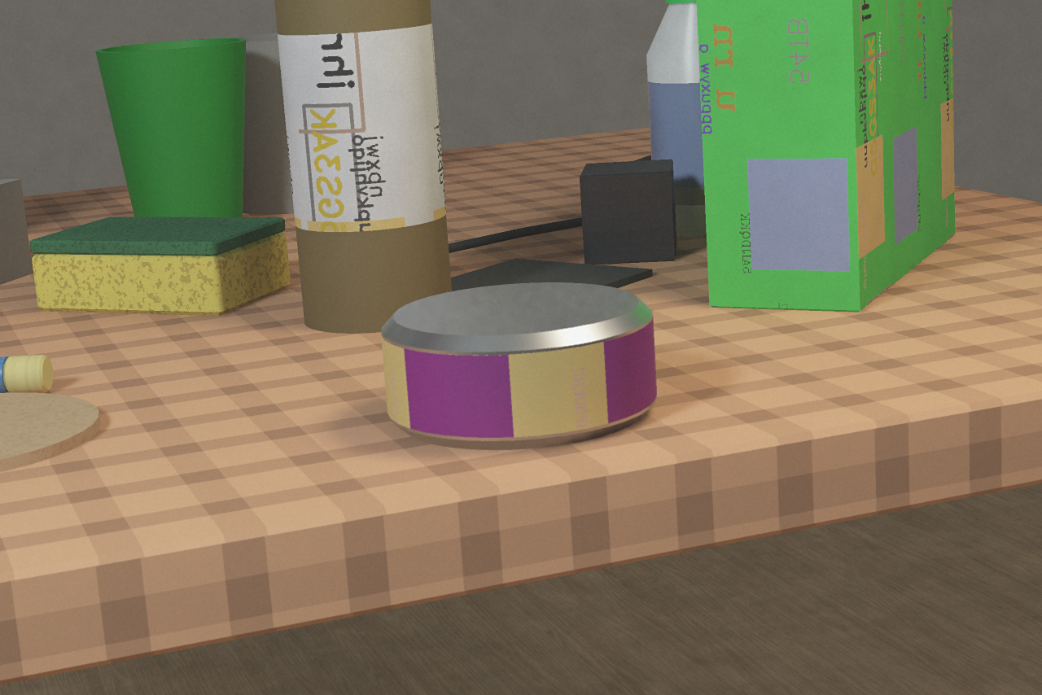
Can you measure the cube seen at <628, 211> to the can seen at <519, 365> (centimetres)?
29.3 cm.
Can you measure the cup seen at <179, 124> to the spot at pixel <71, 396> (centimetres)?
33.7 cm.
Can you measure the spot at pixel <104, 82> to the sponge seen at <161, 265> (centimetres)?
21.8 cm.
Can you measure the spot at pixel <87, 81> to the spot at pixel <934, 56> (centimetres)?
360.7 cm.
